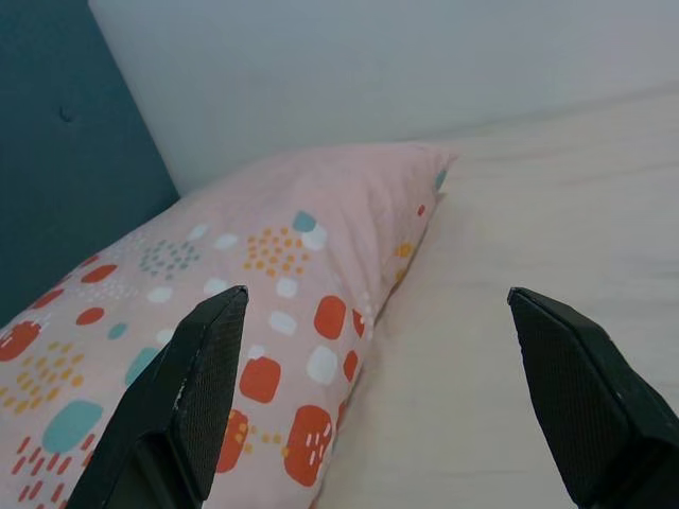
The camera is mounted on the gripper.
The camera depth at the surface at (289, 86) is 90.1 centimeters.
The camera depth at the surface at (440, 335) is 43.1 centimeters.
The camera's distance to the surface at (508, 147) comes out to 78.1 centimeters.
The surface at (132, 451) appears at a camera distance of 6.1 centimeters.
Relative to the camera, the surface at (605, 374) sits at a depth of 7.3 centimeters.
